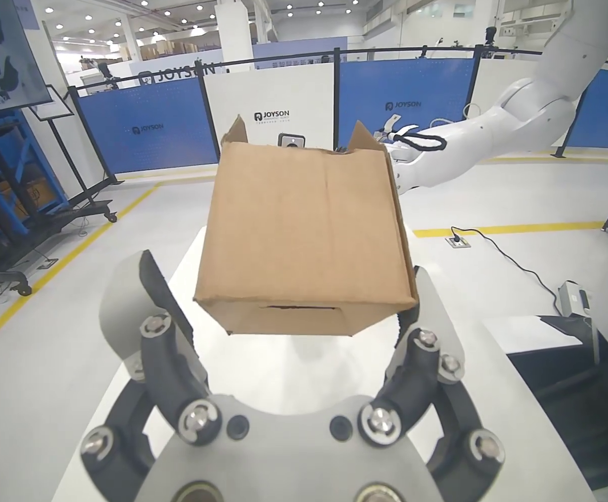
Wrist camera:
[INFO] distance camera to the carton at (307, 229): 9.2 centimeters
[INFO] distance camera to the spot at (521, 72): 257.9 centimeters
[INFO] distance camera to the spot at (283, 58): 253.2 centimeters
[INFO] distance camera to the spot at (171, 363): 6.8 centimeters
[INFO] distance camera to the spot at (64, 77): 229.8 centimeters
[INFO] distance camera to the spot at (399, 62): 248.9 centimeters
